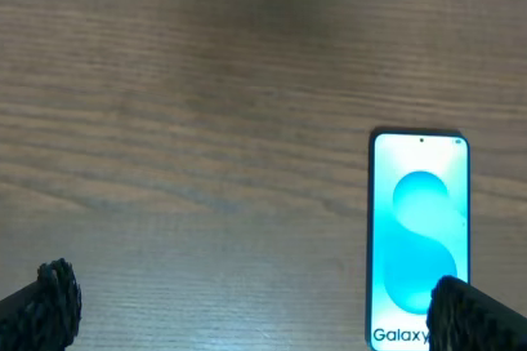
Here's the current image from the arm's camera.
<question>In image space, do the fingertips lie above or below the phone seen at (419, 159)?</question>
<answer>In the picture, the fingertips are below the phone seen at (419, 159).</answer>
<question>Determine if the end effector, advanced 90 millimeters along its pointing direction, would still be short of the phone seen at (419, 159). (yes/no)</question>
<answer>yes</answer>
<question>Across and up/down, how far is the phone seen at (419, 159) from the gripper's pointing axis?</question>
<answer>Shift 121 millimeters to the right and 66 millimeters down.</answer>
